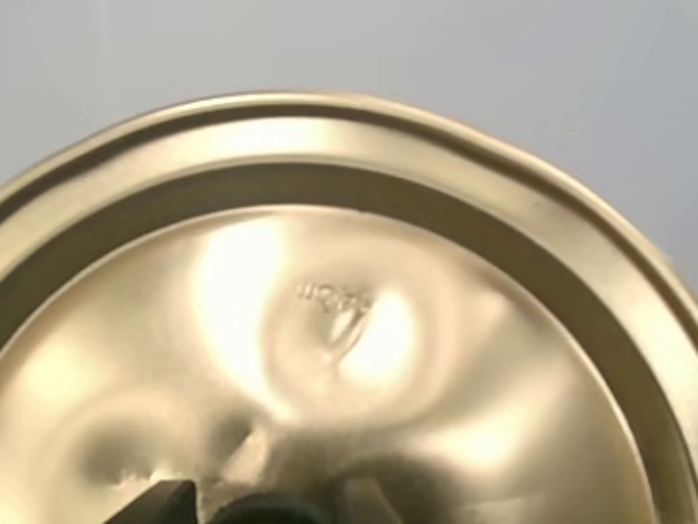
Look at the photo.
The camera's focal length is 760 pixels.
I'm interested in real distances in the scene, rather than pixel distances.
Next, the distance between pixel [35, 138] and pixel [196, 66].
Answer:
Straight line: 7.1cm.
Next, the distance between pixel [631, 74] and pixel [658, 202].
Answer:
Straight line: 5.3cm.
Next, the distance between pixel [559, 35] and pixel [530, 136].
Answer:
Straight line: 4.3cm.
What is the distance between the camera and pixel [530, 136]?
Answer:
It's 30.7cm away.
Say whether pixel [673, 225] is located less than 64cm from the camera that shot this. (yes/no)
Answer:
Yes.
